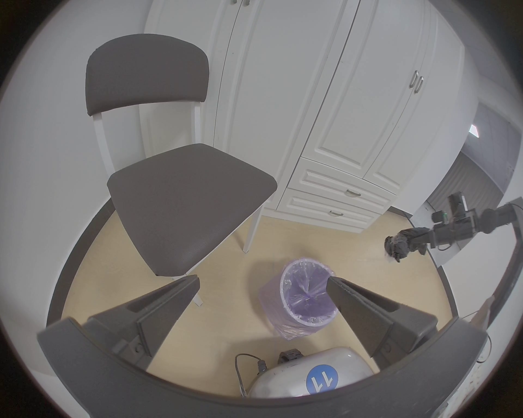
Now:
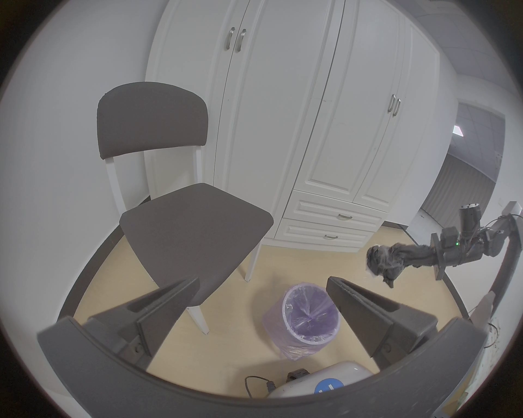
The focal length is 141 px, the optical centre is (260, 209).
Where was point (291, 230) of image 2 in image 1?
[295, 202]
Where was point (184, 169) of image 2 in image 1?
[182, 129]
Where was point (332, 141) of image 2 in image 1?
[348, 107]
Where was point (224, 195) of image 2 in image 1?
[224, 156]
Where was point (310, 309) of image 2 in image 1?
[309, 287]
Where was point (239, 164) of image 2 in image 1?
[242, 124]
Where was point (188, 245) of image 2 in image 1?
[176, 205]
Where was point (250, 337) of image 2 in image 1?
[244, 311]
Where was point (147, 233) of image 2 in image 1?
[132, 193]
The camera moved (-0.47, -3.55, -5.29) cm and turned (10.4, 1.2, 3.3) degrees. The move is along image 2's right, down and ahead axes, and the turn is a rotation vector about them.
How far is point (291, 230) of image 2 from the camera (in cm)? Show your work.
Same point in image 1: (295, 202)
Lens distortion: small
Without the rotation = (295, 202) rotated by (-10.4, -1.2, -3.3) degrees = (292, 226)
Shift in y = 226 - 230 = -4 px, too small to triangulate
Estimated depth ≈ 87.8 cm
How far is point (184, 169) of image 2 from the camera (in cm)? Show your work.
Same point in image 1: (182, 129)
Lens distortion: too large to triangulate
Estimated depth ≈ 62.1 cm
